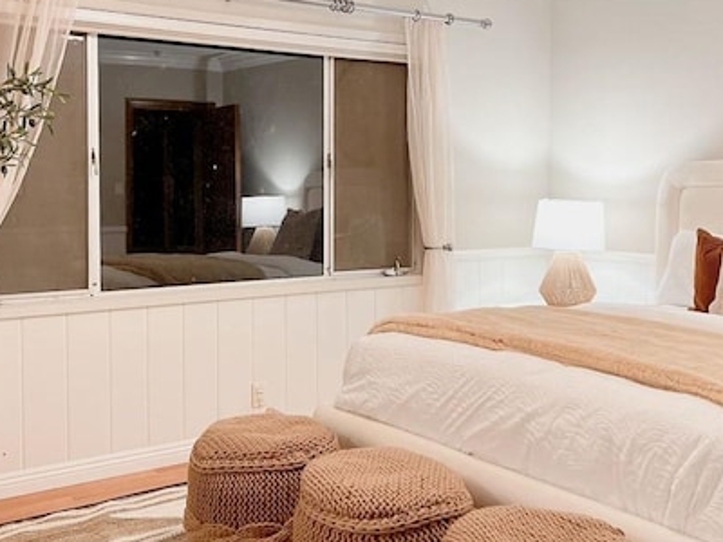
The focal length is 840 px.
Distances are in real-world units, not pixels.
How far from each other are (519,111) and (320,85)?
1.41m

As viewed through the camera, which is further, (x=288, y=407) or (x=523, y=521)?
(x=288, y=407)

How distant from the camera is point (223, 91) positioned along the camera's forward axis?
4.10 m

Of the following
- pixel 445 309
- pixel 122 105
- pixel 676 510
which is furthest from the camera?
pixel 445 309

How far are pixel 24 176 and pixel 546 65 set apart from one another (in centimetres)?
328

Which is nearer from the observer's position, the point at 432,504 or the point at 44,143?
the point at 432,504

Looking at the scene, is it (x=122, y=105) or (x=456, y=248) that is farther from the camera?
(x=456, y=248)

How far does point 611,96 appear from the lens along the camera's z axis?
16.1ft

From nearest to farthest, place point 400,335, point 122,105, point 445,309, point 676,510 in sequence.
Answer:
point 676,510, point 400,335, point 122,105, point 445,309

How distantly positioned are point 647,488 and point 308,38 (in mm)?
2884

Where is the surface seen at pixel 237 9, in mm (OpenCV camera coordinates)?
(-607, -1280, 4011)

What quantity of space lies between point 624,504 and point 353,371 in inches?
48.0

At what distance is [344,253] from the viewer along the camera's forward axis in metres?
4.64

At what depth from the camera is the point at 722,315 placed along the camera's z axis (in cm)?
355

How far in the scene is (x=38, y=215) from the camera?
142 inches

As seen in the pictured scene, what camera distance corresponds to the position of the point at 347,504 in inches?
90.8

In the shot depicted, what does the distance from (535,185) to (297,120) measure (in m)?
1.74

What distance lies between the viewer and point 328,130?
14.7 ft

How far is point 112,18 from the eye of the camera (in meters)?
3.66

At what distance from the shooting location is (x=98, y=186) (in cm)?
376

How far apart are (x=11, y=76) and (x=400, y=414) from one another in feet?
6.62

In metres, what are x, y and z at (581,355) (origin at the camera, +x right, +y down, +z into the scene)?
(0.66, 0.25, 2.60)

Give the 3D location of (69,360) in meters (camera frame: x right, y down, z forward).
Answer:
(-1.30, 0.40, 3.69)
